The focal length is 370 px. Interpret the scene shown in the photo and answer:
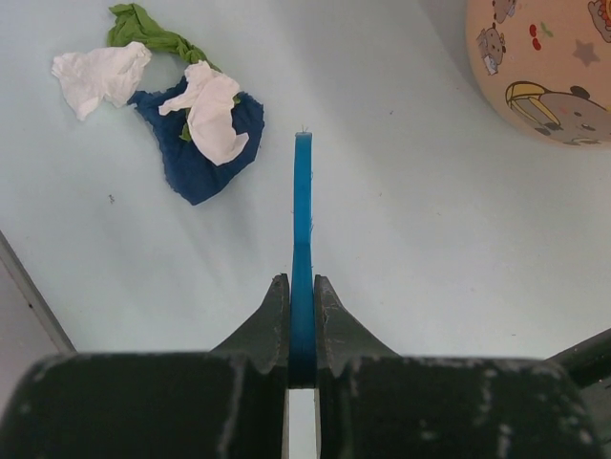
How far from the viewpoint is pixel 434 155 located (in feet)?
1.077

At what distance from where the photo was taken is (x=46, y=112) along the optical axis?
321mm

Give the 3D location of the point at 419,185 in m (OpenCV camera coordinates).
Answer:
(0.099, -0.041, 0.332)

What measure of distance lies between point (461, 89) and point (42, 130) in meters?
0.367

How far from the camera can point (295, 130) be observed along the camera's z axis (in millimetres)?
324

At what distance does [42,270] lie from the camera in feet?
1.109

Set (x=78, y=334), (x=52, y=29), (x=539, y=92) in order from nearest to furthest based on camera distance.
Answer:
(x=539, y=92) < (x=52, y=29) < (x=78, y=334)

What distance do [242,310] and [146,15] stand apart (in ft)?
0.870

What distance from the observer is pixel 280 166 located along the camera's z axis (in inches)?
12.91

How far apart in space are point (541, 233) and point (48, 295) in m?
0.457

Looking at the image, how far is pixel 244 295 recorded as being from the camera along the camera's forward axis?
34.3 centimetres

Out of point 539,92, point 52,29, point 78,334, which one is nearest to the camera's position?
point 539,92

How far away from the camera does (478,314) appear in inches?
13.68

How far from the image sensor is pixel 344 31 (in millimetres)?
315

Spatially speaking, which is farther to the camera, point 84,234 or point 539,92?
point 84,234

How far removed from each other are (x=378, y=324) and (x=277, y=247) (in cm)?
11.9

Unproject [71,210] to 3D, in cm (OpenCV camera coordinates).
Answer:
(-21.3, -1.9, 33.2)

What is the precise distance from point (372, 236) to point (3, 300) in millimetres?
357

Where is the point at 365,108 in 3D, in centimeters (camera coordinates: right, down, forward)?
(4.9, -10.7, 32.3)

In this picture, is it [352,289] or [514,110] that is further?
[352,289]

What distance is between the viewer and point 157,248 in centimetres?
33.6

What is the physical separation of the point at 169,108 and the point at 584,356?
0.452m

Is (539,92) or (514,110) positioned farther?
(514,110)
